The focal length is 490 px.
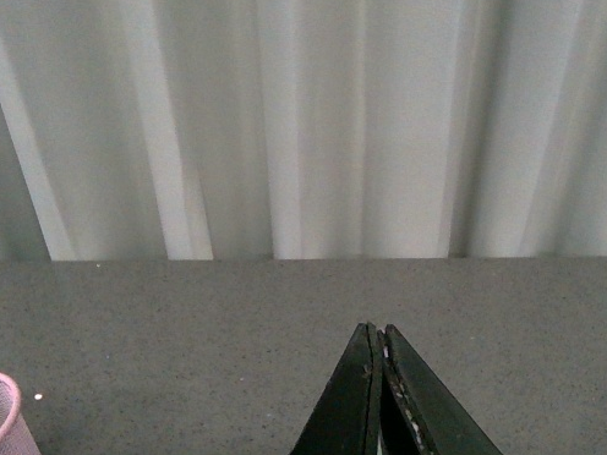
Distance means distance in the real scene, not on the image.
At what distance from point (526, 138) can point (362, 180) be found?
0.208m

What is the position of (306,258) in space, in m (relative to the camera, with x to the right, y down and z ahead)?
(0.004, 0.042, 0.662)

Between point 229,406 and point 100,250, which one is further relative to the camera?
point 100,250

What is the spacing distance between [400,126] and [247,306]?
28.0 cm

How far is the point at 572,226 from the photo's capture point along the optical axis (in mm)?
664

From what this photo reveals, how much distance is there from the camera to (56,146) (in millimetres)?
586

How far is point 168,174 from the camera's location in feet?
1.975

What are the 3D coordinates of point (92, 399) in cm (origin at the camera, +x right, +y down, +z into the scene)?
(-19.5, 15.9, 45.5)

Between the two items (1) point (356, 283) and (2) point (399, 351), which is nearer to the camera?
(2) point (399, 351)

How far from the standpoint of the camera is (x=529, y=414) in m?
0.422

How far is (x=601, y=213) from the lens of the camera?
0.632m

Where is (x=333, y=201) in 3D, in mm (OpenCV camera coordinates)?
(40, -35, 644)

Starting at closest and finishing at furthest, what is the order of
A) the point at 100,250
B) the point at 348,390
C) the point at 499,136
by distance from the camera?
the point at 348,390
the point at 499,136
the point at 100,250

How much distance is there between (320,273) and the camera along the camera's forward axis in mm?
629

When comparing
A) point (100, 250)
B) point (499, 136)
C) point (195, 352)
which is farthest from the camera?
point (100, 250)

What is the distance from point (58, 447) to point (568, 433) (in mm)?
431

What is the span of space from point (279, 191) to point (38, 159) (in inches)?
11.24

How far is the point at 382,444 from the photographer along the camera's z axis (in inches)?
3.52

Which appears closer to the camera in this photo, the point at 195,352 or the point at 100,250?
the point at 195,352

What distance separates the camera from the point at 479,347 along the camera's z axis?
19.56 inches

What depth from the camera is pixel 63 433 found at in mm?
424

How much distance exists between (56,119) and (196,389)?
352 millimetres

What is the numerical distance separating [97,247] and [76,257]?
1.14 inches
